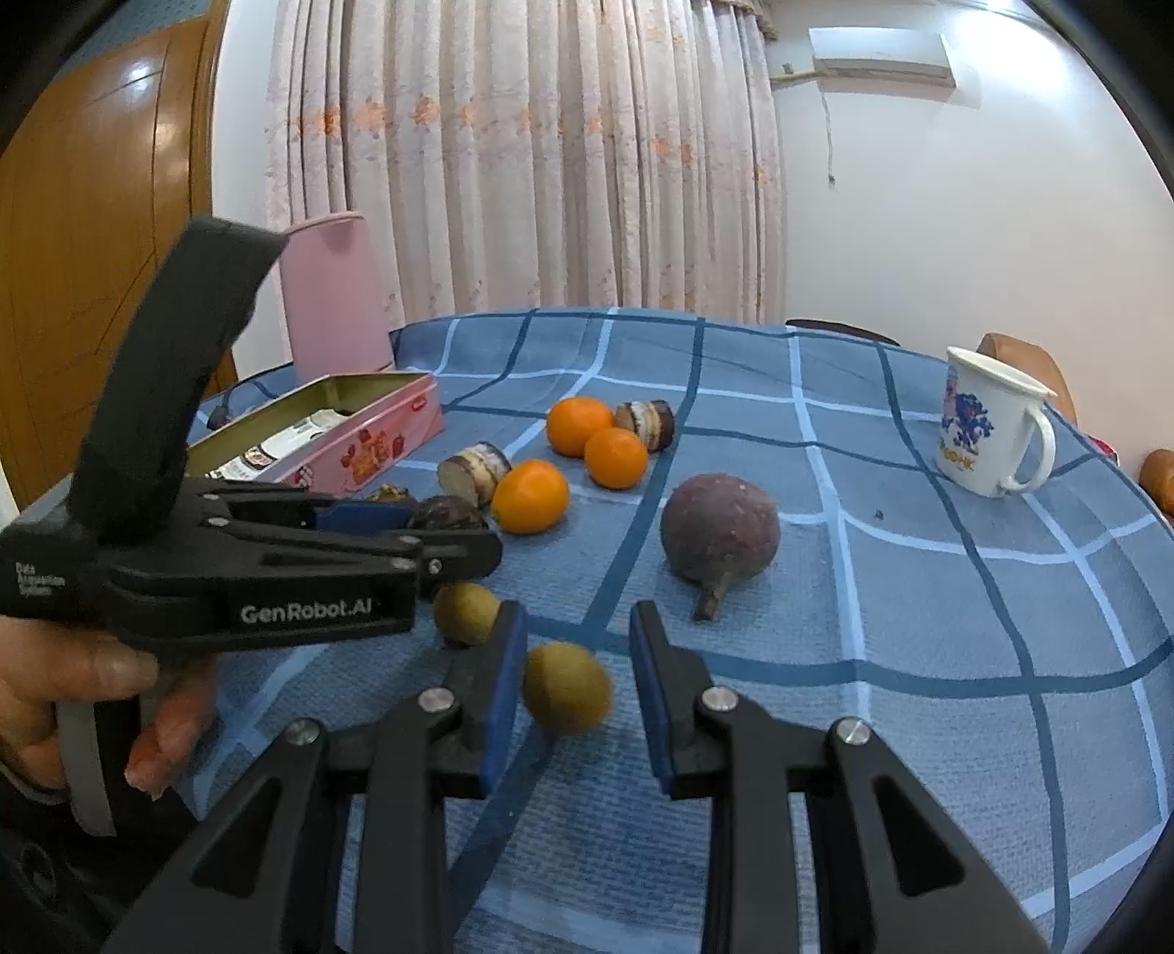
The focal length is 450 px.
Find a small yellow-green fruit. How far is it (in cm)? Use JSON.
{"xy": [462, 610], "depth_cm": 15.6}
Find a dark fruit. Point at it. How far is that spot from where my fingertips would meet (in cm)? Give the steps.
Where the fingertips would meet: at (577, 626), depth: about 12.9 cm
Dark fruit: at (719, 525), depth: about 16.3 cm
Ahead = object depth - fingertip depth = 16.3 - 12.9 = 3.4 cm
Right of the fingertips: about 5.4 cm
Down from the fingertips: about -2.8 cm
Total distance = sqrt(ahead^2 + right^2 + down^2) = sqrt(3.4^2 + 5.4^2 + (-2.8)^2) = 7.0 cm
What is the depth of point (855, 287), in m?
1.936
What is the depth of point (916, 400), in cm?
34.5
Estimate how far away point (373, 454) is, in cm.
28.9
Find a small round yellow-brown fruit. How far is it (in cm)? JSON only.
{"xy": [564, 687], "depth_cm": 10.9}
